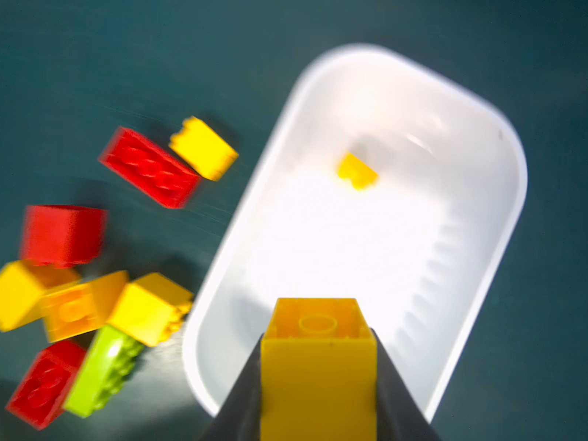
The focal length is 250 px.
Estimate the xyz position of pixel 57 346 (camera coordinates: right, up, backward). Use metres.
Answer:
(-0.189, -0.094, -0.223)

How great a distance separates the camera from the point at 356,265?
0.708 feet

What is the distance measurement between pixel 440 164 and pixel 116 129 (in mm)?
285

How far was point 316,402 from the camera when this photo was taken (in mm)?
67

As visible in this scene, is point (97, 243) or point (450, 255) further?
point (97, 243)

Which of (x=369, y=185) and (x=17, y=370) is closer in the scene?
(x=369, y=185)

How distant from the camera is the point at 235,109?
0.710 feet

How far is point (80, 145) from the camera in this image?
0.740 feet

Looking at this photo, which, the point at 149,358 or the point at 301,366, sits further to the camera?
the point at 149,358

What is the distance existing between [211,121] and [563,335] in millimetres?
361

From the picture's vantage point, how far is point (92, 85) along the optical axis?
222 millimetres

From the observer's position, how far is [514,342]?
21.4 cm

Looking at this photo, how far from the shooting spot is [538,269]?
0.209 metres

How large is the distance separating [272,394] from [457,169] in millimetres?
204

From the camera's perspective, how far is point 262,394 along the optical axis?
6.8cm

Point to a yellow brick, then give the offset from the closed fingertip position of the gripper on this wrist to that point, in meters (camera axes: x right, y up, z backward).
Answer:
[317, 344], offset (0.000, 0.014, 0.031)

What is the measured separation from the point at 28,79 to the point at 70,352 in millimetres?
220

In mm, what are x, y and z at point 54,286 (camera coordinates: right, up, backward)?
(-186, -48, -213)
